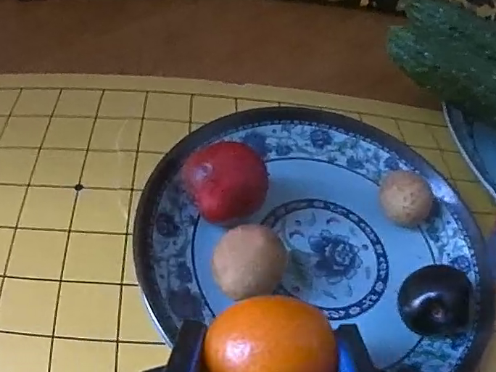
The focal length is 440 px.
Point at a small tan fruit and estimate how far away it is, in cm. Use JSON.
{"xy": [249, 257], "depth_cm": 14.4}
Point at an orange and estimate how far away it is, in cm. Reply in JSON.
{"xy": [270, 348], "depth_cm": 10.1}
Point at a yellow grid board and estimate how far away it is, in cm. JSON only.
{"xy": [0, 319], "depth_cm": 13.7}
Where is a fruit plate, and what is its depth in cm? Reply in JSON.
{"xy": [350, 260], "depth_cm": 17.8}
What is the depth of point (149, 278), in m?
0.144
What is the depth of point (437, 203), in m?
0.199
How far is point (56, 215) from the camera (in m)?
0.168
